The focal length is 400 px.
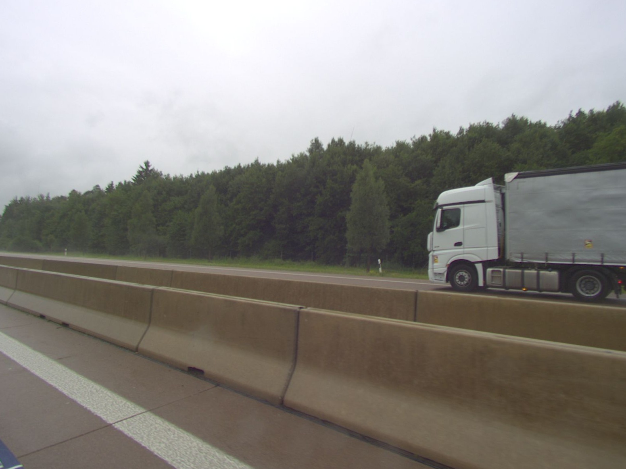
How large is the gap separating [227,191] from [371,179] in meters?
47.9

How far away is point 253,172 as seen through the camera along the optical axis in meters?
74.5

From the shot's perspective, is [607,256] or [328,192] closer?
[607,256]

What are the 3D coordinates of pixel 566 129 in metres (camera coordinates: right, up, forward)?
(7.62, 3.07, 12.37)

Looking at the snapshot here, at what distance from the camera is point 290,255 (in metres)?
58.3

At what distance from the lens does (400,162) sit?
172ft

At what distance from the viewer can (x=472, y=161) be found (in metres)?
45.3

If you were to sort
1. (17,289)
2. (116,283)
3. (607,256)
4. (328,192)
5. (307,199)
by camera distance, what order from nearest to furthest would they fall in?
1. (17,289)
2. (116,283)
3. (607,256)
4. (328,192)
5. (307,199)

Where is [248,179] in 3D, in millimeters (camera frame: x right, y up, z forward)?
(-12048, 9865, 74245)

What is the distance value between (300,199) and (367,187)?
2032cm

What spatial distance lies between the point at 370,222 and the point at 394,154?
2314cm

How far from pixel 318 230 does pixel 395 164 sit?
12.8 meters

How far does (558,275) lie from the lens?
1271 cm

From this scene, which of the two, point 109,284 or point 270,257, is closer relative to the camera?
point 109,284

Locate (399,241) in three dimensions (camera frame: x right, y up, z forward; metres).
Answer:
(9.01, -0.71, 42.11)

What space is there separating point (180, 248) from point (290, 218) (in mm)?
22723

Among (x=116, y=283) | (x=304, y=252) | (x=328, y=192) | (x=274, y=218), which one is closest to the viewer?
(x=116, y=283)

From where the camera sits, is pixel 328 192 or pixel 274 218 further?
pixel 274 218

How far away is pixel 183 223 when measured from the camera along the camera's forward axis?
235ft

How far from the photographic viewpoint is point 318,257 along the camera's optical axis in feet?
174

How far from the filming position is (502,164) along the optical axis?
4435 centimetres

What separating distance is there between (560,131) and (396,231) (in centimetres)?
2913

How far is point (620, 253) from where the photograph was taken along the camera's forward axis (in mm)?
11728
